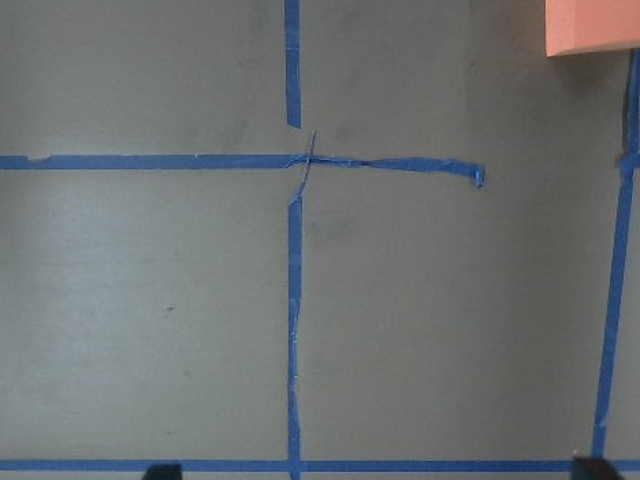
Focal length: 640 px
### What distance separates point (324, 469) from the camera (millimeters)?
499 millimeters

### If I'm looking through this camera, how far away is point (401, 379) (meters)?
0.484 meters

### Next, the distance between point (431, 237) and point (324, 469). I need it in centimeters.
20.2 centimeters

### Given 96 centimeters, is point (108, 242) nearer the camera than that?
Yes

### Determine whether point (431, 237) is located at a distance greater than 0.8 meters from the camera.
No

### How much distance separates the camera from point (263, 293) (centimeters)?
47.3 centimeters

